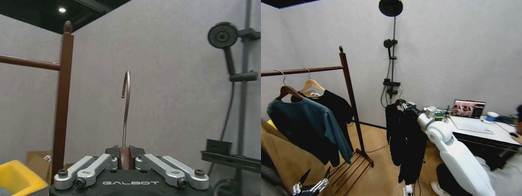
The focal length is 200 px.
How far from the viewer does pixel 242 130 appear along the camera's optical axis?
91.9cm

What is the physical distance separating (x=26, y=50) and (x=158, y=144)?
1.697 metres

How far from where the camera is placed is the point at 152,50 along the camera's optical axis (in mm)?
1442

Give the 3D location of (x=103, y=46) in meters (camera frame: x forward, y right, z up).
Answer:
(1.904, -0.253, 0.477)

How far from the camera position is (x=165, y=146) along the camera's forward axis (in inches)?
49.71

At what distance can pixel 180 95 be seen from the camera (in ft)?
4.062

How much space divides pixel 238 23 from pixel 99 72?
1.178 meters

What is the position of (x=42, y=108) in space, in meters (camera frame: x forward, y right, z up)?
(2.092, -0.931, -0.107)

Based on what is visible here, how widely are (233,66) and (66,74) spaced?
0.739 m

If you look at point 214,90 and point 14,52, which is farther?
point 14,52

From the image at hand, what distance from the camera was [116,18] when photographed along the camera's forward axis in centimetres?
180.5

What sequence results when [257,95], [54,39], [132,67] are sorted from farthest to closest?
[54,39], [132,67], [257,95]

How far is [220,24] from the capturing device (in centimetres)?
86.6

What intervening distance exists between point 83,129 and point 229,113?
135.3 cm

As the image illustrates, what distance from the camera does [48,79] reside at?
2254 mm

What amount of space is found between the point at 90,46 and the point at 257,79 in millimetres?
1549

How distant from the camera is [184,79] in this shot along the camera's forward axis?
1.231m

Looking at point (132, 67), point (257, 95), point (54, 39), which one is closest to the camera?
point (257, 95)

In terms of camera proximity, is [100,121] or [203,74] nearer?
[203,74]

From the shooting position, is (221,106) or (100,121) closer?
(221,106)

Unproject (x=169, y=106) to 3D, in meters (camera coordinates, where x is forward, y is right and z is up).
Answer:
(1.283, 0.236, -0.054)

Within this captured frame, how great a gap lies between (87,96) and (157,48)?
0.894 m

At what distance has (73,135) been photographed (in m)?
2.100
